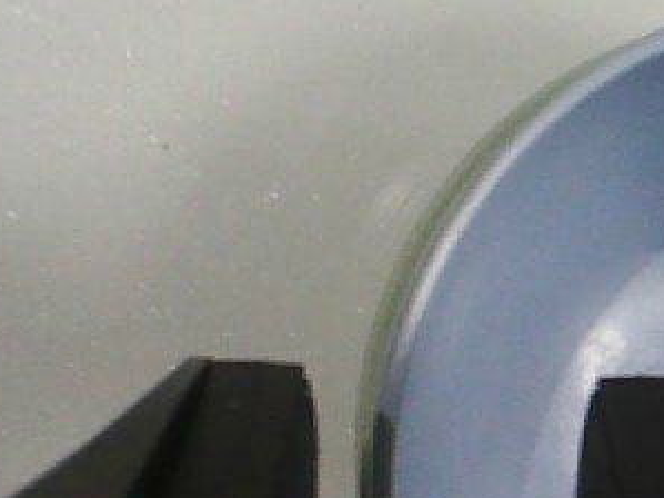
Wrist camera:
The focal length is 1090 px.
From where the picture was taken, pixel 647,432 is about 0.102 metres away.
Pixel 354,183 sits 0.221 metres from the camera.
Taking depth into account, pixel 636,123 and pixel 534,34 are 0.048 metres apart.
